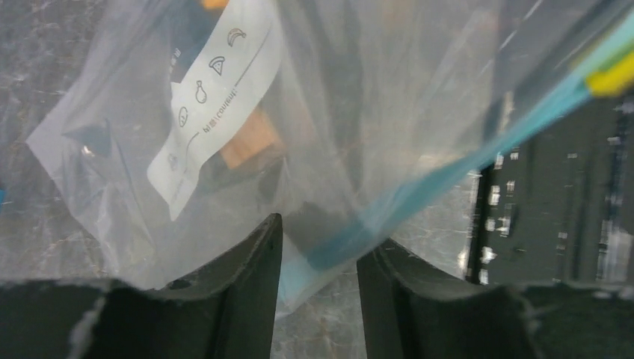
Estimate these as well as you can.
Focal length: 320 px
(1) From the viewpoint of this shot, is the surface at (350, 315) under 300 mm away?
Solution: Yes.
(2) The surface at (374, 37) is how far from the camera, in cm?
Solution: 20 cm.
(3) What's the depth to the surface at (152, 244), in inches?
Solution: 8 in.
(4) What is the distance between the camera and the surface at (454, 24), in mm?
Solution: 195 mm.
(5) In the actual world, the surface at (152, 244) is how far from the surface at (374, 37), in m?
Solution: 0.20 m.
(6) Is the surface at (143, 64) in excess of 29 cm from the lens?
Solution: No.
